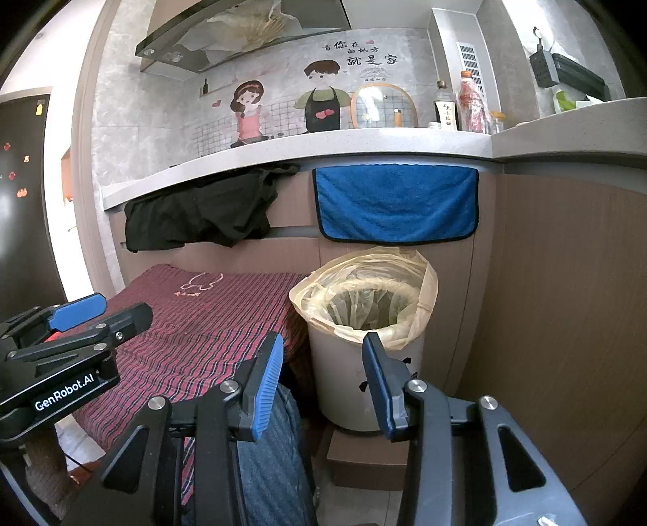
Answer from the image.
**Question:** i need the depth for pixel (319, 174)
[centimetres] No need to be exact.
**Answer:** I'd estimate 52 cm.

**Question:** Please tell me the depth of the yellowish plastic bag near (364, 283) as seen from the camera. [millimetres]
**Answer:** Close to 560 mm.

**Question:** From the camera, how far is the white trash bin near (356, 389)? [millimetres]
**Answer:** It's 408 mm away.

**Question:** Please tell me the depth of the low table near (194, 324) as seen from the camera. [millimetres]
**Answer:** That's 432 mm.

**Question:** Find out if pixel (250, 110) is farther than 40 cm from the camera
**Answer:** Yes

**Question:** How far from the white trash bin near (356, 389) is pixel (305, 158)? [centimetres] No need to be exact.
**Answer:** Estimated: 48 cm.

